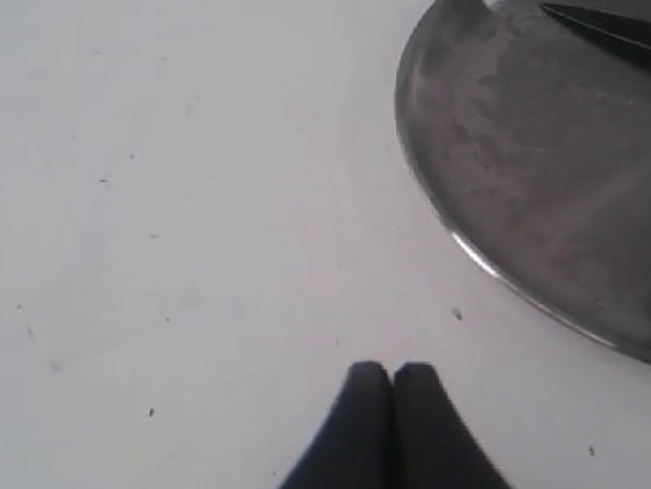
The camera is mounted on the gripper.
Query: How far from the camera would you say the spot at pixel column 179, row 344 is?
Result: Roughly 262 millimeters
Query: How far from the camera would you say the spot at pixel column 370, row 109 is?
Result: Roughly 310 millimeters
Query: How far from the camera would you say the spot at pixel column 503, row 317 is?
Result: Roughly 260 millimeters
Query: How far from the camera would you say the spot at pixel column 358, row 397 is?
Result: Roughly 104 millimeters
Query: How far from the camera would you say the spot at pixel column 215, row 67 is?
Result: Roughly 333 millimeters
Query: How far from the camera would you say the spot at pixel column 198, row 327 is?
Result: Roughly 265 millimeters
